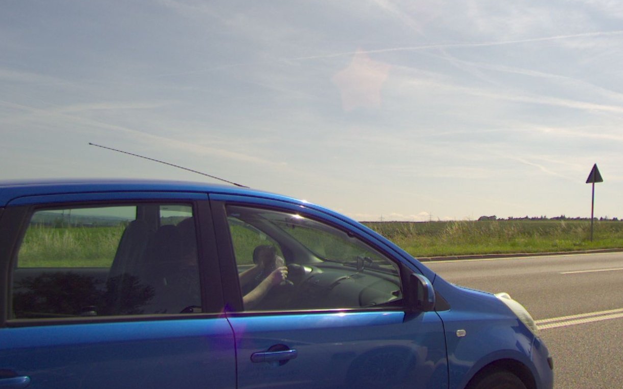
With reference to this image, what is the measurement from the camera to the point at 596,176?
1951cm

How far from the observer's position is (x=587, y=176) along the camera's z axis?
1987 centimetres

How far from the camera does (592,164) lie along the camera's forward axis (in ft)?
65.1

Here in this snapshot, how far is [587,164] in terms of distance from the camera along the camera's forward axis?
784 inches
